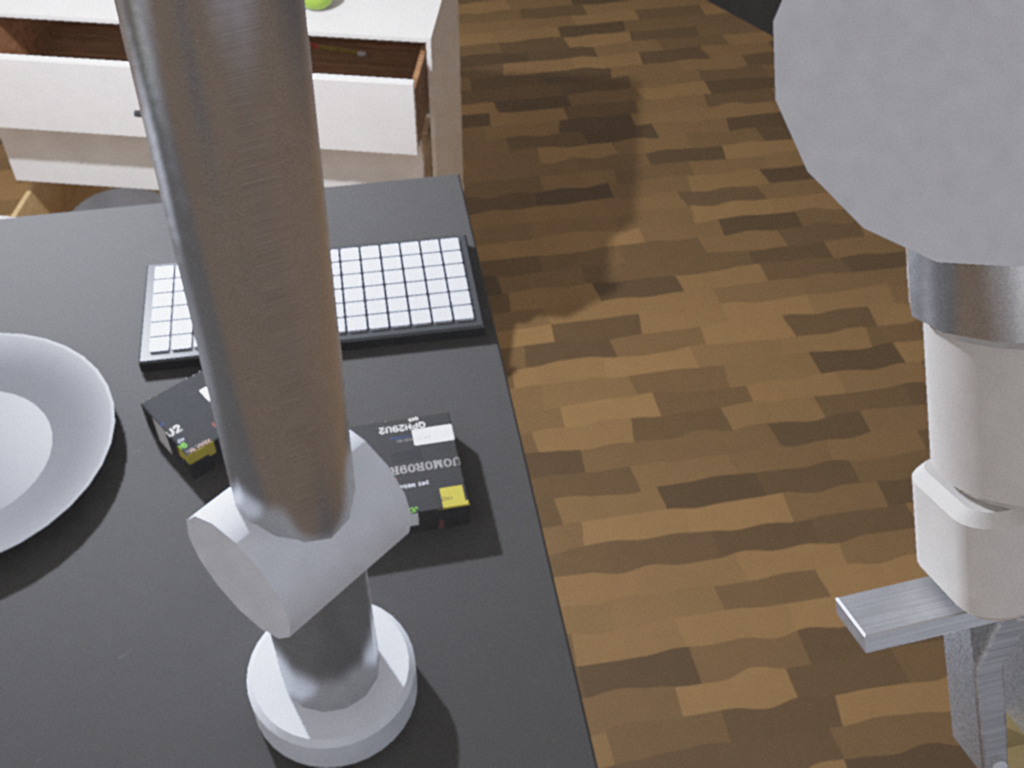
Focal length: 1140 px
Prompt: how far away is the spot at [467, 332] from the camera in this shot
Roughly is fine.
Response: Approx. 102 cm

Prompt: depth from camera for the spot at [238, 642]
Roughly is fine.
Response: Approx. 81 cm

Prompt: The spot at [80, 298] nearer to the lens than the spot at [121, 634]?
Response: No

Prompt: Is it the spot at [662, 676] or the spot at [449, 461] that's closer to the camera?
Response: The spot at [449, 461]

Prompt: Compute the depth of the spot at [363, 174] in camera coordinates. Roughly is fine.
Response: Approx. 191 cm

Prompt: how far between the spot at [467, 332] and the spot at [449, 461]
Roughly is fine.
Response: Approx. 16 cm

